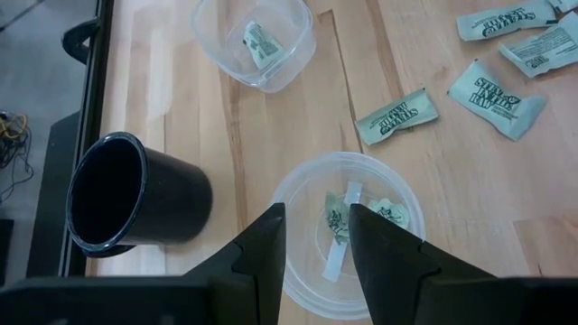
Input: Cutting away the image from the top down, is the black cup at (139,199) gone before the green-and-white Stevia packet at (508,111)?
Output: no
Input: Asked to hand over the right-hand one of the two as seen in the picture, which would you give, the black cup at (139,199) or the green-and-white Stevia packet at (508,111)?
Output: the green-and-white Stevia packet
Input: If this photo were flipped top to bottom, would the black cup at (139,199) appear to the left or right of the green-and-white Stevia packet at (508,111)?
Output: left
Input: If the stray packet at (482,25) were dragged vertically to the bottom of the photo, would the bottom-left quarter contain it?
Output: no
